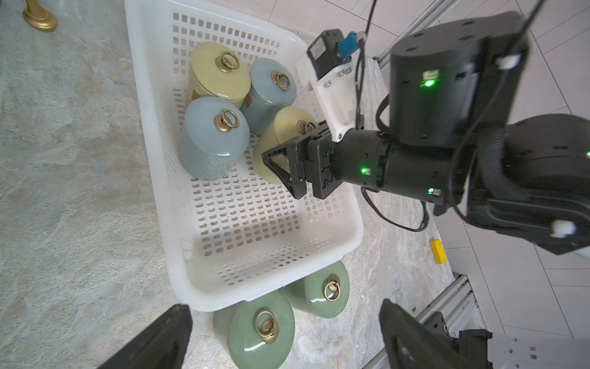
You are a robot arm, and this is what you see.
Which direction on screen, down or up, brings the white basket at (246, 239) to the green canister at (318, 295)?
Down
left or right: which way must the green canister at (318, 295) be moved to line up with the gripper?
Left
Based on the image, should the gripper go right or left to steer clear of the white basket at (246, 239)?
Right
